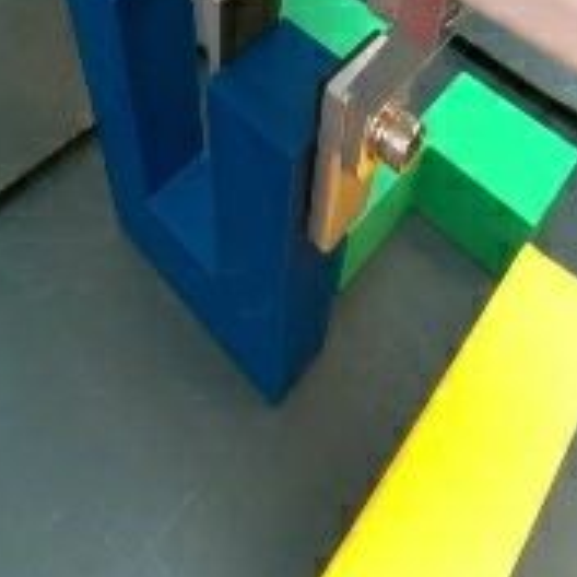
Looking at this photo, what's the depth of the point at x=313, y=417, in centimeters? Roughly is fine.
approximately 20 centimeters

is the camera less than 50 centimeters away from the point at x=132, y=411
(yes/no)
yes

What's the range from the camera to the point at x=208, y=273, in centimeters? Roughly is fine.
approximately 19 centimeters

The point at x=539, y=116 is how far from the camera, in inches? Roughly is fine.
approximately 11 inches

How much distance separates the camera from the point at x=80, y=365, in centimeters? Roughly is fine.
approximately 20 centimeters

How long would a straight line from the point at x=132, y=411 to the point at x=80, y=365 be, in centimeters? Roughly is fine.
approximately 3 centimeters

